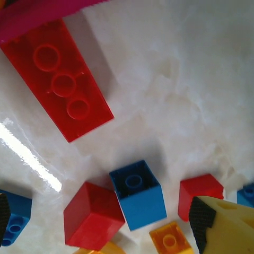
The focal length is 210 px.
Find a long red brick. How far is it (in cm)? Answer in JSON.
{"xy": [57, 85], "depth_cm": 11.2}
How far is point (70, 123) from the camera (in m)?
0.122
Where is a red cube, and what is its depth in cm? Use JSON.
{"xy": [93, 214], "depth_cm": 14.6}
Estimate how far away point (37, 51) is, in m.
0.102
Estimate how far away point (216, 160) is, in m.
0.192
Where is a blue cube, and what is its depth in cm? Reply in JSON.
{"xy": [138, 194], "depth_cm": 14.6}
